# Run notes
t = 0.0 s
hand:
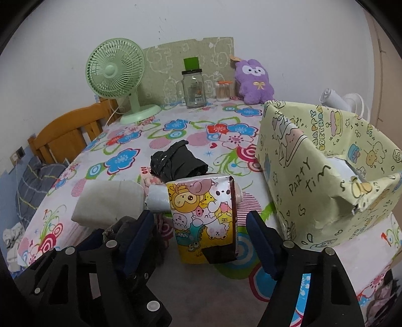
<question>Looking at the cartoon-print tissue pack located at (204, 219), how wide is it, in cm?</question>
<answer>approximately 4.9 cm</answer>
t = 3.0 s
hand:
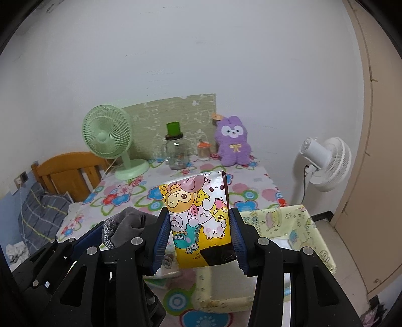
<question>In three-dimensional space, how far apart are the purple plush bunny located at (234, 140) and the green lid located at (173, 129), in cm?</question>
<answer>approximately 23.9 cm</answer>
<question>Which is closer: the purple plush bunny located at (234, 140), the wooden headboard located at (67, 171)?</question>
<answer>the purple plush bunny</answer>
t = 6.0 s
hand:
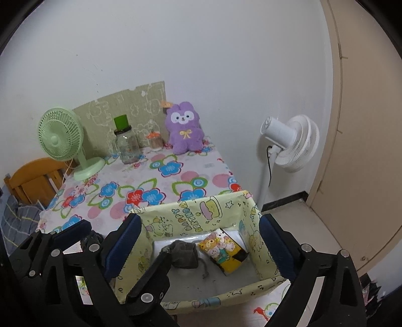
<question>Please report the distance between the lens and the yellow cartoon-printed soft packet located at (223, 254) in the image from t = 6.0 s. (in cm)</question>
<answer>approximately 21.4 cm</answer>
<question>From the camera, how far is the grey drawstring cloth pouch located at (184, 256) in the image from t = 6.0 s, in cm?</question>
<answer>approximately 20.0 cm</answer>
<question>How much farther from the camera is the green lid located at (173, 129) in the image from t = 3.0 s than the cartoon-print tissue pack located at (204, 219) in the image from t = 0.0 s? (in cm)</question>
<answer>45.1 cm</answer>
